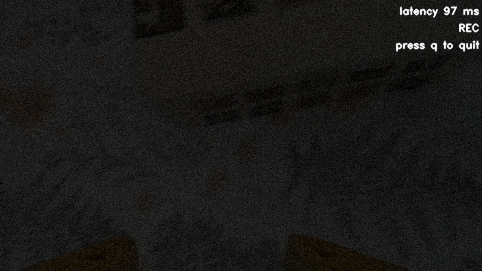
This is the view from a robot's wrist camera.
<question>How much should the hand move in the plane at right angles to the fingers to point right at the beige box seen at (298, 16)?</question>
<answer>You'd go 59mm right and 31mm up.</answer>
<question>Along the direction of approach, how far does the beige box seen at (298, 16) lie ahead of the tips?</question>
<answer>About 176mm.</answer>
